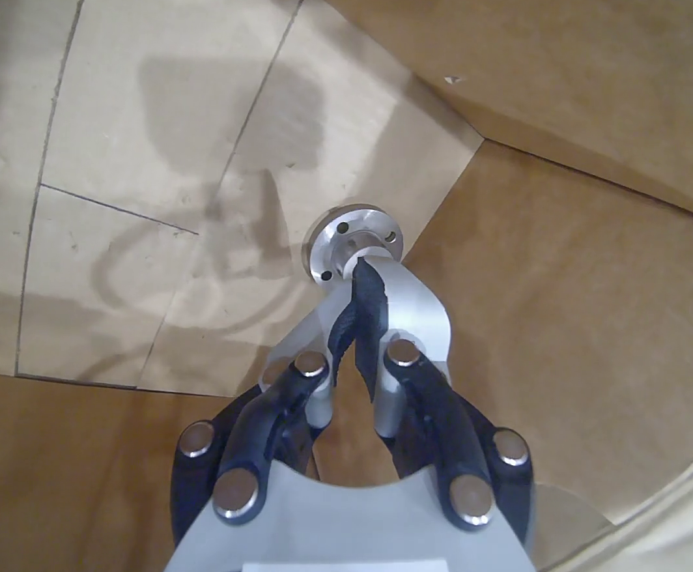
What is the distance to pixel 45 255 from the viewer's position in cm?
13.2

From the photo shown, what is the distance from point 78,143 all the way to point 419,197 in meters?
0.16

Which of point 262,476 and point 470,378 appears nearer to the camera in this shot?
point 262,476

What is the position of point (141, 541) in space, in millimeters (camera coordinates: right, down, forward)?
(-92, 114, 135)

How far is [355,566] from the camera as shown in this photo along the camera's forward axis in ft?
0.16

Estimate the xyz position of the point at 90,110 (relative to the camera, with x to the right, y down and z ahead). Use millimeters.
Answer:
(-93, -64, 110)

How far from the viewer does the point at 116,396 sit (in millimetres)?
180

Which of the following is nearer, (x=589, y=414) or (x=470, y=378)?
(x=589, y=414)

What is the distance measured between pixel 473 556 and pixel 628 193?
0.13 m

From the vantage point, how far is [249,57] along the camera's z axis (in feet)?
0.39

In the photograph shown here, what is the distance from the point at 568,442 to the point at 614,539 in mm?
32

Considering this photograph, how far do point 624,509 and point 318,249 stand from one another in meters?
0.16

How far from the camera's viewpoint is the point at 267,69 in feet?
0.40

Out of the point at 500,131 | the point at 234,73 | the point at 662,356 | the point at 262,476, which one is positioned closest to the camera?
the point at 262,476

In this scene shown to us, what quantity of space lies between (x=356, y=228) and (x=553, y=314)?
10.3 cm

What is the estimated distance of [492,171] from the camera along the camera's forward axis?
0.535 feet

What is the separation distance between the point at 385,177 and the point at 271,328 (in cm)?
11.3

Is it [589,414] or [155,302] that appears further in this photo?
[155,302]

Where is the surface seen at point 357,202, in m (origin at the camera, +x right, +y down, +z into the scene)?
(0.004, -0.045, 0.169)

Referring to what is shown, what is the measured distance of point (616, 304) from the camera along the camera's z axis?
104 mm

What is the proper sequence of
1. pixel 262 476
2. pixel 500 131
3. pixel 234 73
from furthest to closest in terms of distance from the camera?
pixel 500 131 > pixel 234 73 > pixel 262 476

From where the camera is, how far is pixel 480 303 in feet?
0.50

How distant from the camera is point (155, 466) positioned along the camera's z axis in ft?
0.54
